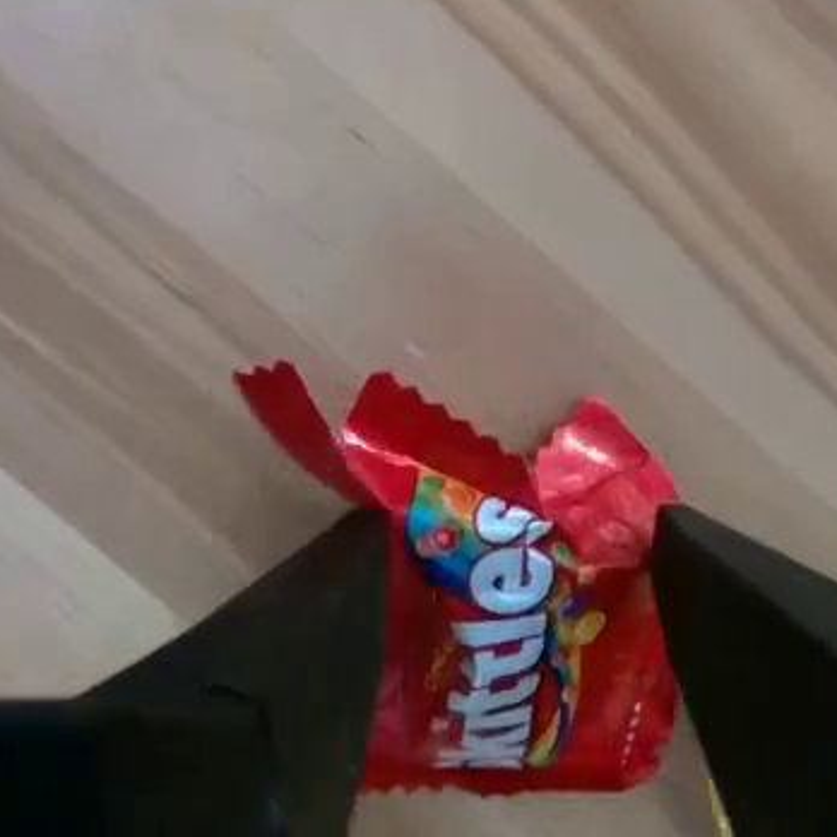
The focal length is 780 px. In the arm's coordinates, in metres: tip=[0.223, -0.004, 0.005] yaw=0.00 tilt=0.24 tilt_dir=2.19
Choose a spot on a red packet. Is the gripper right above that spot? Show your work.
Red packet: pixel (491, 619)
Going straight down, the gripper lands at: (532, 536)
Offset right in the picture ≈ -0.005 m
Offset up in the picture ≈ -0.007 m
Picture right, in the arm's axes = (cos(yaw), sin(yaw)) = (cos(0.00), sin(0.00)) = (1.000, 0.000)
Picture up, in the arm's axes = (-sin(yaw), cos(yaw)) = (0.000, 1.000)
Move = offset right × picture right + offset up × picture up = -0.005 × (1.000, 0.000) + (-0.007) × (0.000, 1.000) = (-0.005, -0.007) m
Target = tip + move = (0.223, -0.004) + (-0.005, -0.007) = (0.218, -0.011) m
Distance to move = √((-0.005)² + (-0.007)²) = 0.009 m
Lined up (within 0.02 m)? 0.009 < 0.02, so yes
